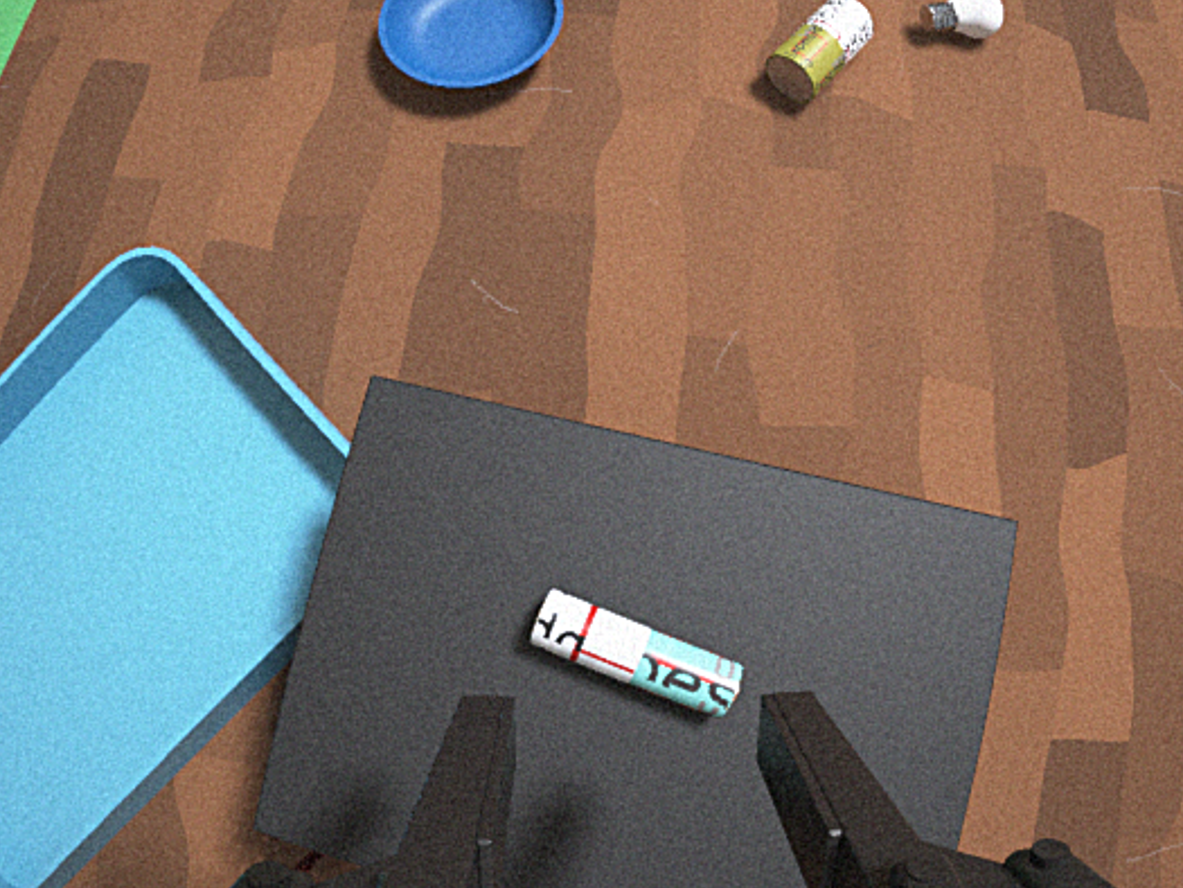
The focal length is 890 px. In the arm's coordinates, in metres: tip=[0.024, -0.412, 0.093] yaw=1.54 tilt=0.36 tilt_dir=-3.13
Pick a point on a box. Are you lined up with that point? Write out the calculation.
Box: at (596, 744)
Going straight down, the gripper lands at: (620, 701)
Gap right in the picture ≈ -0.006 m
Gap up in the picture ≈ -0.011 m
Picture right, in the arm's axes = (cos(yaw), sin(yaw)) = (cos(1.54), sin(1.54)) = (0.031, 1.000)
Picture up, in the arm's axes = (-sin(yaw), cos(yaw)) = (-1.000, 0.031)
Move = gap right × picture right + gap up × picture up = -0.006 × (0.031, 1.000) + (-0.011) × (-1.000, 0.031) = (0.011, -0.006) m
Target = tip + move = (0.024, -0.412) + (0.011, -0.006) = (0.035, -0.418) m
Length of the move = √(0.011² + (-0.006)²) = 0.013 m
Lined up (within 0.02 m)? 0.013 < 0.02, so yes
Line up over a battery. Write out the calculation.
Battery: at (636, 654)
Going straight down, the gripper lands at: (620, 701)
Gap right in the picture ≈ 0.003 m
Gap up in the picture ≈ 0.012 m
Picture right, in the arm's axes = (cos(yaw), sin(yaw)) = (cos(1.54), sin(1.54)) = (0.031, 1.000)
Picture up, in the arm's axes = (-sin(yaw), cos(yaw)) = (-1.000, 0.031)
Move = gap right × picture right + gap up × picture up = 0.003 × (0.031, 1.000) + 0.012 × (-1.000, 0.031) = (-0.012, 0.003) m
Target = tip + move = (0.024, -0.412) + (-0.012, 0.003) = (0.012, -0.409) m
Length of the move = √((-0.012)² + 0.003²) = 0.012 m
Lined up already (within 0.02 m)? 0.012 < 0.02, so yes
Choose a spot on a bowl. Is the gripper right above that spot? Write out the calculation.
Bowl: at (469, 19)
Going straight down, the gripper lands at: (620, 701)
Gap right in the picture ≈ -0.063 m
Gap up in the picture ≈ 0.284 m
Picture right, in the arm's axes = (cos(yaw), sin(yaw)) = (cos(1.54), sin(1.54)) = (0.031, 1.000)
Picture up, in the arm's axes = (-sin(yaw), cos(yaw)) = (-1.000, 0.031)
Move = gap right × picture right + gap up × picture up = -0.063 × (0.031, 1.000) + 0.284 × (-1.000, 0.031) = (-0.286, -0.054) m
Target = tip + move = (0.024, -0.412) + (-0.286, -0.054) = (-0.262, -0.466) m
Length of the move = √((-0.286)² + (-0.054)²) = 0.291 m
Lined up (within 0.02 m)? 0.291 ≥ 0.02, so no
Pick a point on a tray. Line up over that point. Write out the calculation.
Tray: at (82, 580)
Going straight down, the gripper lands at: (620, 701)
Gap right in the picture ≈ -0.210 m
Gap up in the picture ≈ 0.030 m
Picture right, in the arm's axes = (cos(yaw), sin(yaw)) = (cos(1.54), sin(1.54)) = (0.031, 1.000)
Picture up, in the arm's axes = (-sin(yaw), cos(yaw)) = (-1.000, 0.031)
Move = gap right × picture right + gap up × picture up = -0.210 × (0.031, 1.000) + 0.030 × (-1.000, 0.031) = (-0.037, -0.209) m
Target = tip + move = (0.024, -0.412) + (-0.037, -0.209) = (-0.013, -0.621) m
Length of the move = √((-0.037)² + (-0.209)²) = 0.212 m
Lined up already (within 0.02 m)? 0.212 ≥ 0.02, so no
